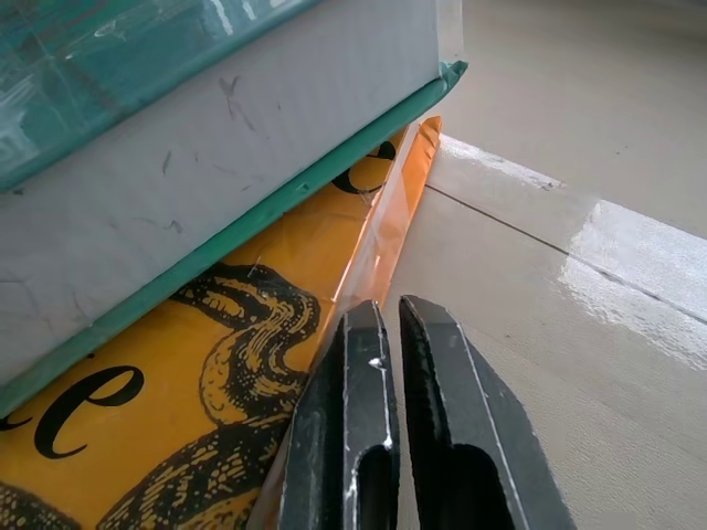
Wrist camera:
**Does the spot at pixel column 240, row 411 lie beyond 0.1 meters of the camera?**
no

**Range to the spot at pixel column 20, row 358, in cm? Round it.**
9 centimeters

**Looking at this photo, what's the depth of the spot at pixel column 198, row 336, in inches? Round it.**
4 inches

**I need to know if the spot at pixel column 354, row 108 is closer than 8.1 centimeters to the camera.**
no

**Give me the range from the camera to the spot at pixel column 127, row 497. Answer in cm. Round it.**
8 centimeters

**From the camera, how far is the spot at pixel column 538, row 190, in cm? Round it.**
14 centimeters

